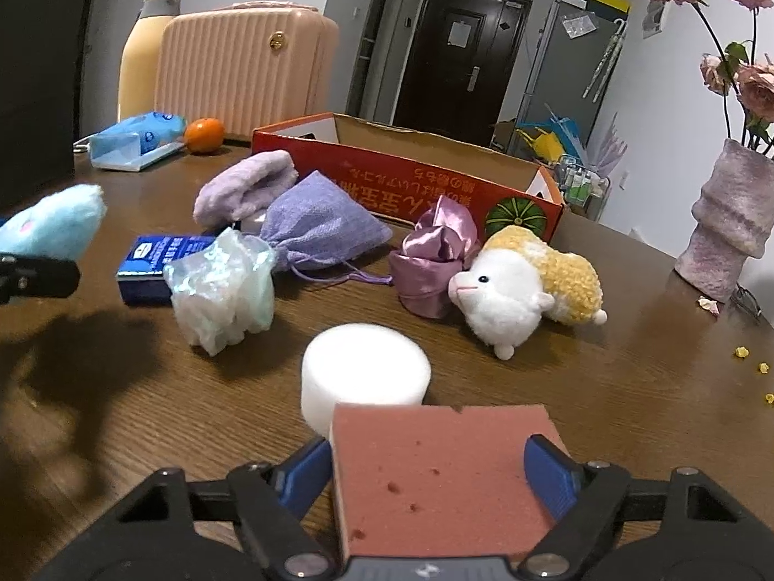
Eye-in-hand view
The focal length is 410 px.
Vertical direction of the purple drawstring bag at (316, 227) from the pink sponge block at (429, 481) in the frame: up
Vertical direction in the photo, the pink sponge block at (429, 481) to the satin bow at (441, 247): up.
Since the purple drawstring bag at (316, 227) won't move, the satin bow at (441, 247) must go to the left in the image to meet it.
